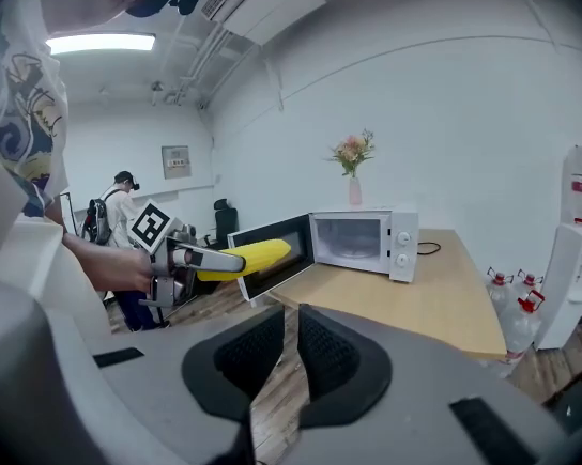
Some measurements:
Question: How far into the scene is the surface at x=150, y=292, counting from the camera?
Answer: 207 millimetres

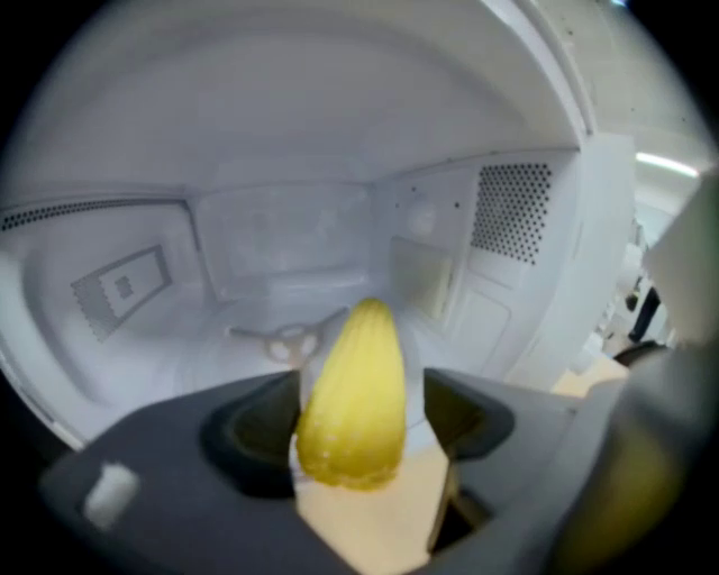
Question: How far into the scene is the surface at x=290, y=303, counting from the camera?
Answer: 233 millimetres

